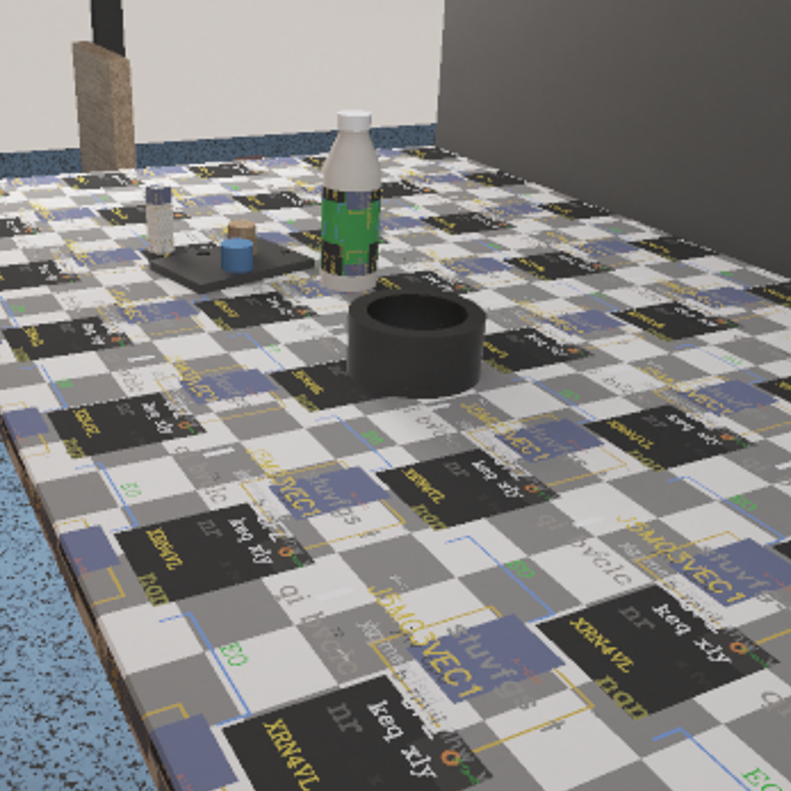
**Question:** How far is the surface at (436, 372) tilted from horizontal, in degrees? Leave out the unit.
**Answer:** 90

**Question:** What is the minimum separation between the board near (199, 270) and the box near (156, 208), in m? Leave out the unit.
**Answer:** 0.03

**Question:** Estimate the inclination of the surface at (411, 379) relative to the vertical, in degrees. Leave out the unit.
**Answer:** 0

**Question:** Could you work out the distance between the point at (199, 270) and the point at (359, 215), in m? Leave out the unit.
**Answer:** 0.16

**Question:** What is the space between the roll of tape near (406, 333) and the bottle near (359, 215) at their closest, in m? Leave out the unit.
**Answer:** 0.13

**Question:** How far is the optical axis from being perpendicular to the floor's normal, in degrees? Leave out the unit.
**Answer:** 25

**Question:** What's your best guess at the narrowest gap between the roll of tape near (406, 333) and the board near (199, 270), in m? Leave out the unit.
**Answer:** 0.19

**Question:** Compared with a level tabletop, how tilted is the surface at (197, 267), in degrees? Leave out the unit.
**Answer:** 0

